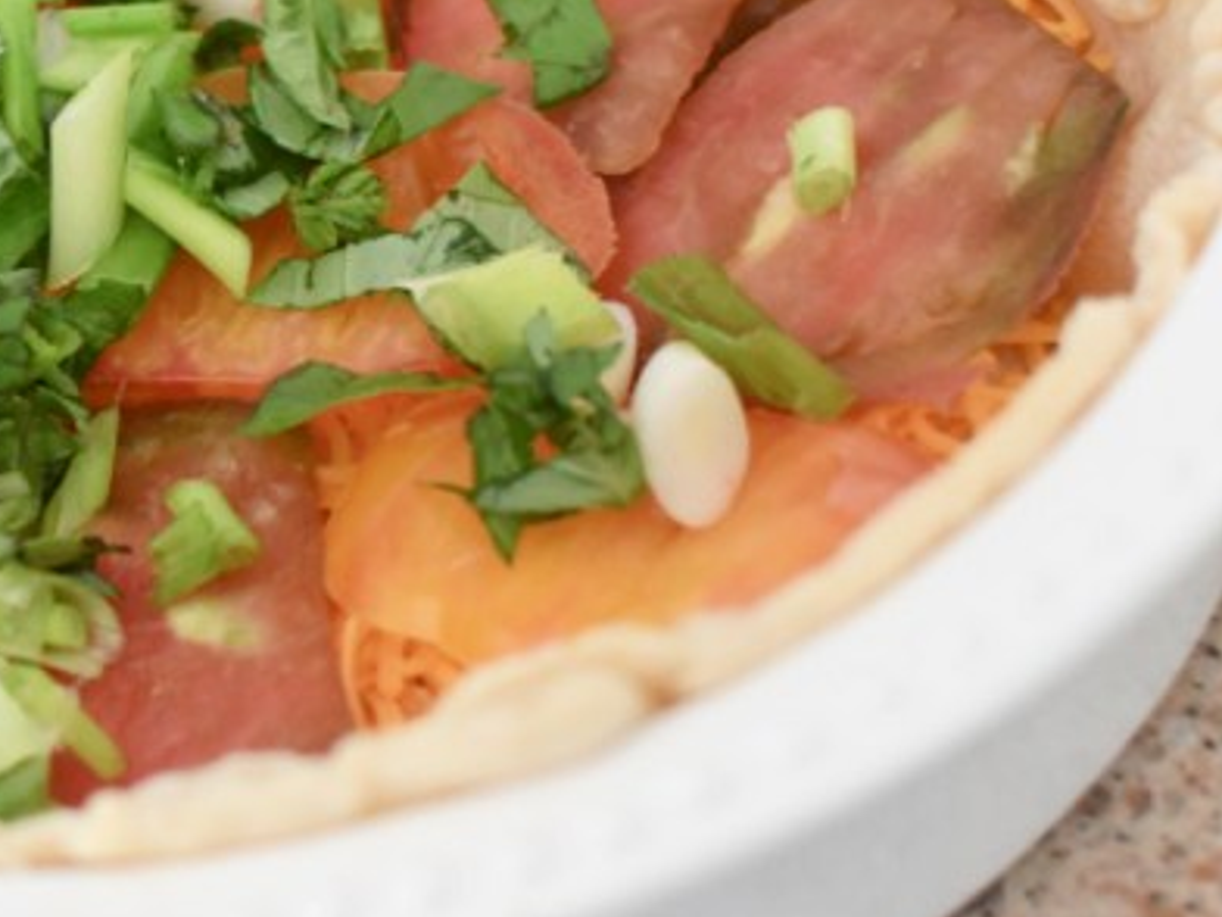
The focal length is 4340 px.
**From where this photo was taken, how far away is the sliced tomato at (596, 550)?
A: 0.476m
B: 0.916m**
A

